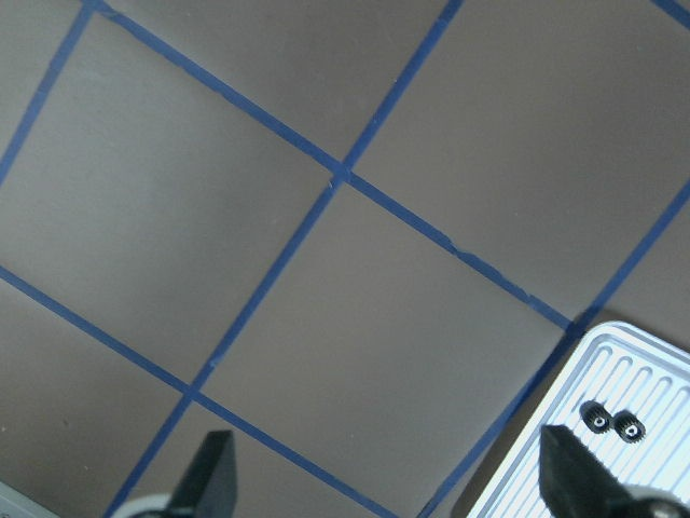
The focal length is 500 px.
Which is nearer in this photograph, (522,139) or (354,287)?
(522,139)

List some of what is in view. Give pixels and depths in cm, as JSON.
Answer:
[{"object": "ribbed metal tray", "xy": [647, 372], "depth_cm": 38.9}]

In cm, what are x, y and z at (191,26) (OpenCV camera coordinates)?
(-11.5, -17.2, 36.9)

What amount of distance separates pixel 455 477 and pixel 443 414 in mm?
58

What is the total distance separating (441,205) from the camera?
0.38m

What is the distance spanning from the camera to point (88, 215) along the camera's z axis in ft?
1.33

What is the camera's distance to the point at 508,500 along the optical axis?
42.1 cm

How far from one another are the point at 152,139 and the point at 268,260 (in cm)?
12.9

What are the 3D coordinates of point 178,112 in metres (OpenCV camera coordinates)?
(-0.129, -0.112, 0.382)

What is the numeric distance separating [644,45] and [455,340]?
0.25 metres

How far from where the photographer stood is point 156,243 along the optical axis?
1.326 feet

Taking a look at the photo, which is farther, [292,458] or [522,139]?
[292,458]

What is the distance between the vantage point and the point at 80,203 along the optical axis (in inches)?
15.87

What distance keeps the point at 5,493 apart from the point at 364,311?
0.38 meters

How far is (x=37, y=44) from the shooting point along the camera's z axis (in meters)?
0.38

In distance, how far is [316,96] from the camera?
371mm

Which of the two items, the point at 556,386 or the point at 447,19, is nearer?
the point at 447,19

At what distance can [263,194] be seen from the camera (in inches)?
15.32
